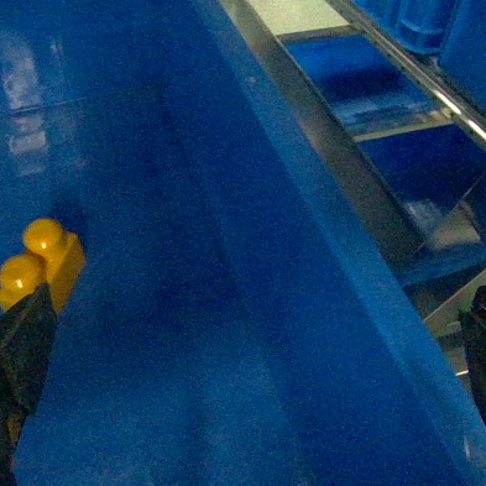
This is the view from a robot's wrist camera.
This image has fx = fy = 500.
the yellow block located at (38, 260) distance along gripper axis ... 19.3 cm
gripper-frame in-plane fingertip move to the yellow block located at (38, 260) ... 12.3 cm to the left, 13.5 cm down
